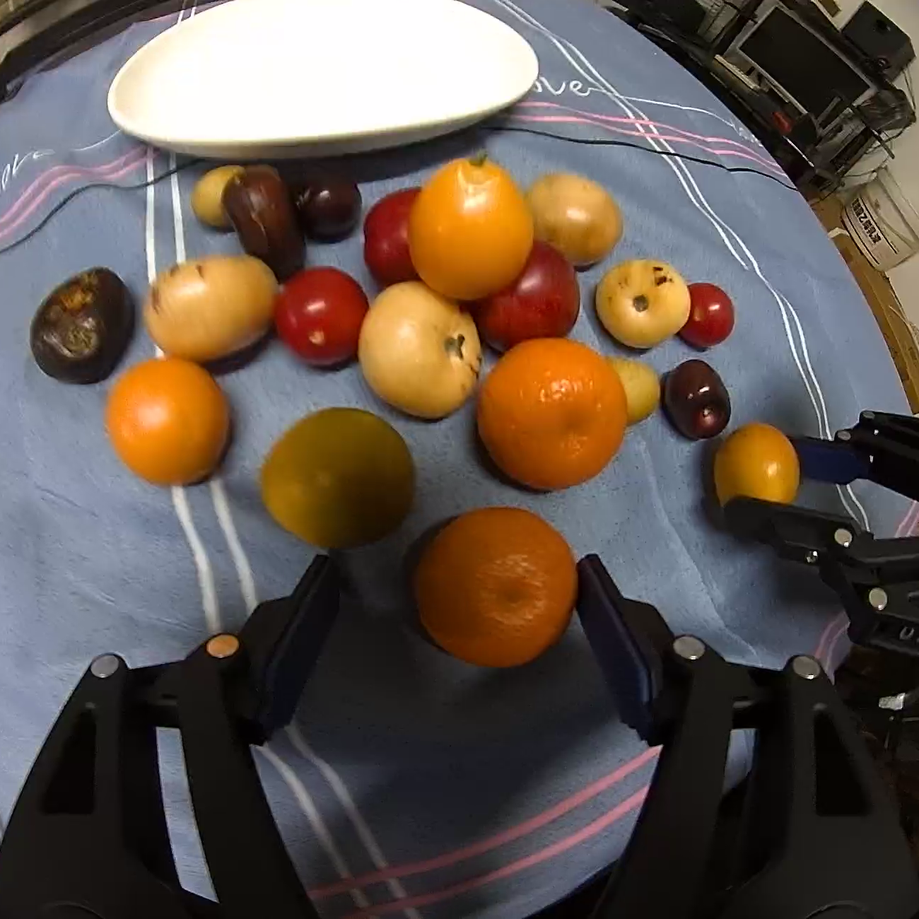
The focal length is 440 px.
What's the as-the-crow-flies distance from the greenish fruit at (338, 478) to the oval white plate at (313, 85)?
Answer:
190mm
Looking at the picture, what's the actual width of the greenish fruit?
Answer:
41mm
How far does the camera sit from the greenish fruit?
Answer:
103mm
